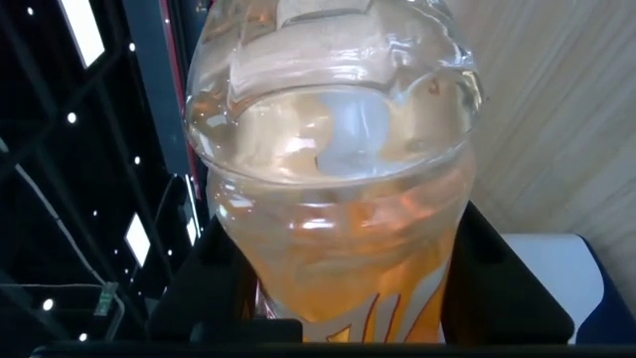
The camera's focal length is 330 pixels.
Give me the depth of pixel <504, 205>.
[1] 1.0ft [2] 0.5ft [3] 0.7ft
Answer: [3] 0.7ft
Can you tell how far pixel <25, 168> is from the camera?
[1] 8.6ft [2] 2.0ft [3] 1.0ft [4] 4.2ft
Answer: [1] 8.6ft
Would pixel <53, 272> be farther from the viewpoint than pixel <632, 100>?
[1] No [2] Yes
Answer: [2] Yes
Is it the case that pixel <43, 234> lies farther from the camera than pixel <626, 245>?
[1] No [2] Yes
Answer: [2] Yes
Depth estimate for pixel <75, 245>, please.
[1] 6.1ft [2] 10.1ft
Answer: [2] 10.1ft
Calculate the distance from pixel <504, 205> to pixel <75, 245>.
[1] 7.6ft [2] 12.4ft
Answer: [2] 12.4ft
